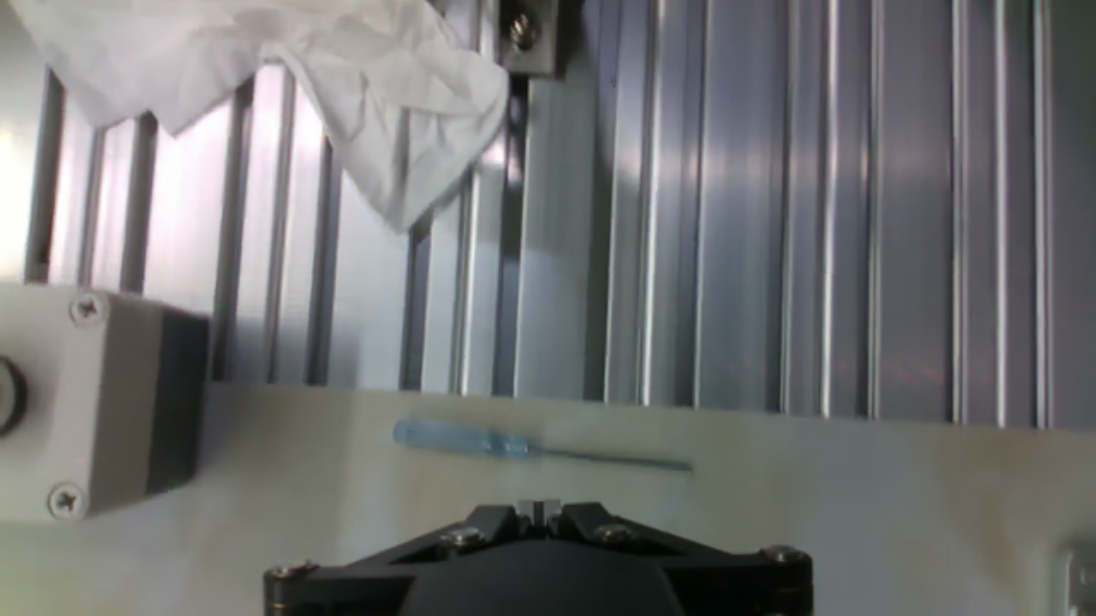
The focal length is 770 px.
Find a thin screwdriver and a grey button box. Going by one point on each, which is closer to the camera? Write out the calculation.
Thin screwdriver: pixel (535, 449), depth: about 33.1 cm
Grey button box: pixel (95, 402), depth: about 24.4 cm
Comparison: 24.4 < 33.1
Closer: grey button box
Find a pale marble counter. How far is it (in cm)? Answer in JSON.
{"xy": [891, 512], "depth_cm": 33.6}
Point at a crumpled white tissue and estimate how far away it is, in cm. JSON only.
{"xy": [326, 86], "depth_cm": 33.5}
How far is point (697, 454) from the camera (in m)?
0.33
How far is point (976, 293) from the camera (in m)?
0.35
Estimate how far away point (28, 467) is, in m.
0.24
